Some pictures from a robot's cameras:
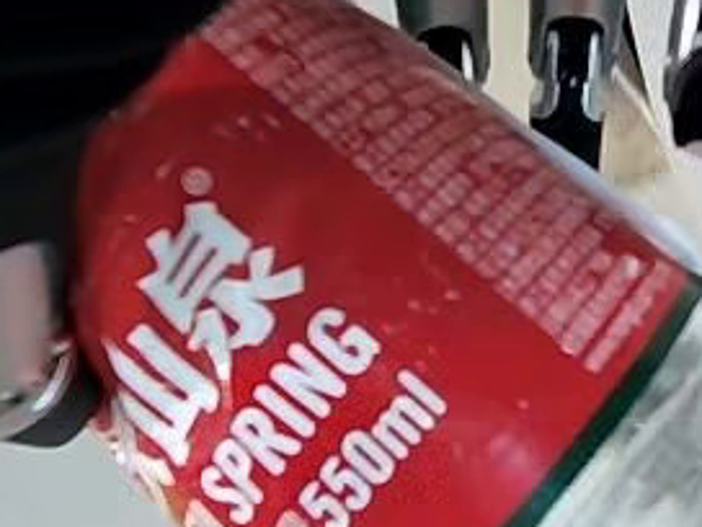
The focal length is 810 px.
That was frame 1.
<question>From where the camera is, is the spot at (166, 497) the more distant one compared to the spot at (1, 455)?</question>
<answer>no</answer>
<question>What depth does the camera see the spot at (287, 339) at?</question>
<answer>7.2 cm</answer>
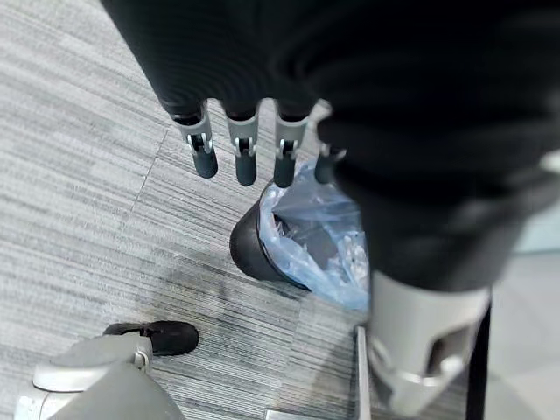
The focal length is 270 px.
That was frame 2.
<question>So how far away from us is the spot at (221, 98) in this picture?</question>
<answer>8.7 cm</answer>
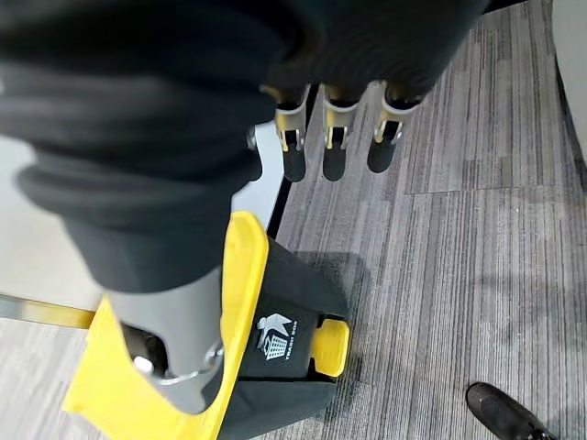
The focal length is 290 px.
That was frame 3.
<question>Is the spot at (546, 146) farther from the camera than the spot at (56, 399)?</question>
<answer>no</answer>
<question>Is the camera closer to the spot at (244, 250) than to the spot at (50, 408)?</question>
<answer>yes</answer>
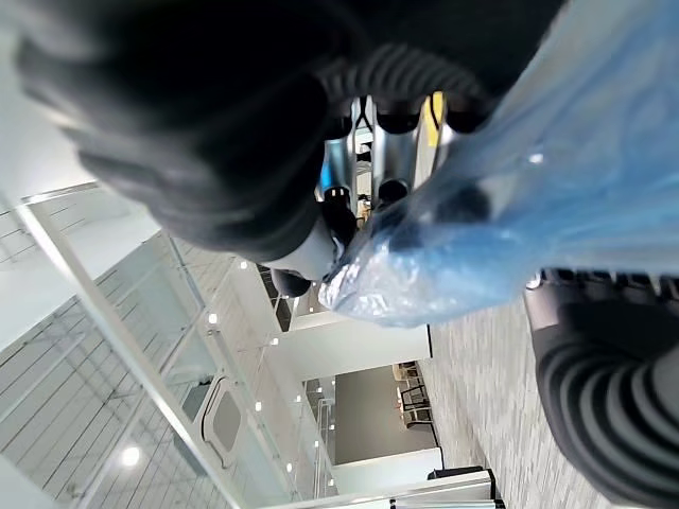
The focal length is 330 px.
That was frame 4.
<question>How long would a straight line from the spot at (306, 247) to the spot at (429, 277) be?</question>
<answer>3.5 cm</answer>
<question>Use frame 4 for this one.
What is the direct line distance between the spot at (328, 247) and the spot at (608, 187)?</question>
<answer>7.0 cm</answer>
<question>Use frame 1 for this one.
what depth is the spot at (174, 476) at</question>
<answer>7.8 cm</answer>
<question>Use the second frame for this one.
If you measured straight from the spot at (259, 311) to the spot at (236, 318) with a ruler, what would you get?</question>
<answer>5.3 cm</answer>
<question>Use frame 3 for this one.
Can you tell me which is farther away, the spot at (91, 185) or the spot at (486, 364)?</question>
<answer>the spot at (486, 364)</answer>
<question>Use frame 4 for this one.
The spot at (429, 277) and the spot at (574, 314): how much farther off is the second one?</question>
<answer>5.8 cm</answer>
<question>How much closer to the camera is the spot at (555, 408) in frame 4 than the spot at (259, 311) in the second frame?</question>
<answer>50.2 cm</answer>
